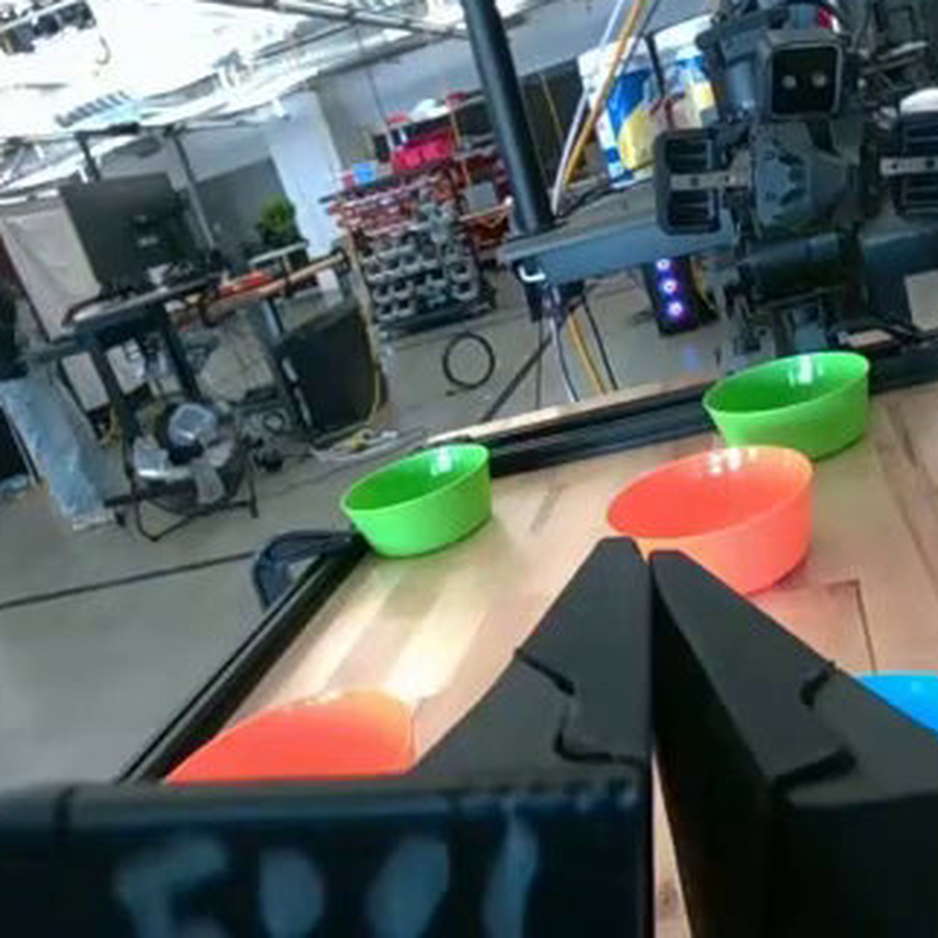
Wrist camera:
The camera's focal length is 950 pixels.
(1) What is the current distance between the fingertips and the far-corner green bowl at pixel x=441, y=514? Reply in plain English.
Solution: 16.3 inches in a straight line.
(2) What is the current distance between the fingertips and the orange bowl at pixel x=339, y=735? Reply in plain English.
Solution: 11.3 inches in a straight line.
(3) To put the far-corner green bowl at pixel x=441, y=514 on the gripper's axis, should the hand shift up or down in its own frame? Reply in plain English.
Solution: Shift down.
